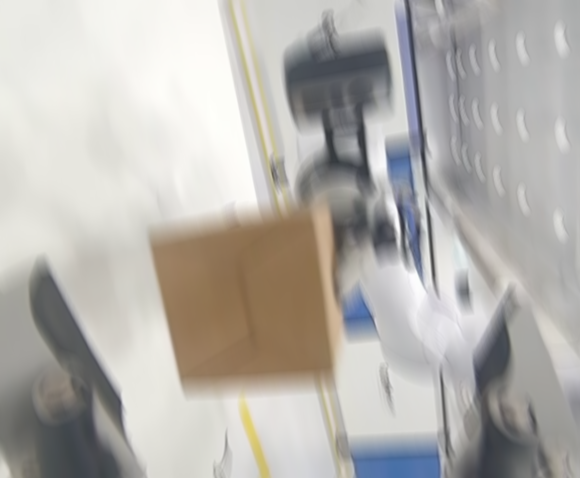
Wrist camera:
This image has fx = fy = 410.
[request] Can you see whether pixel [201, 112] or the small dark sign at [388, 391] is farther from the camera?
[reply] The small dark sign at [388, 391]
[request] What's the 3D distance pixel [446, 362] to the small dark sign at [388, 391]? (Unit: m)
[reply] 3.394 m
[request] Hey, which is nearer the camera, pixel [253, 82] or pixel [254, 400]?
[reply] Pixel [254, 400]
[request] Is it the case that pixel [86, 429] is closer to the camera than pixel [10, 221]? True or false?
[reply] True
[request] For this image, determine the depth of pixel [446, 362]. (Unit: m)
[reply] 0.547 m
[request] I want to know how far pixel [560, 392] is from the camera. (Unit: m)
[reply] 0.087 m
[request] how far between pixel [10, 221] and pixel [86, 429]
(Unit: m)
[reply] 0.219 m
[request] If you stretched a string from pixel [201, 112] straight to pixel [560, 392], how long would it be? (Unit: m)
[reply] 0.532 m
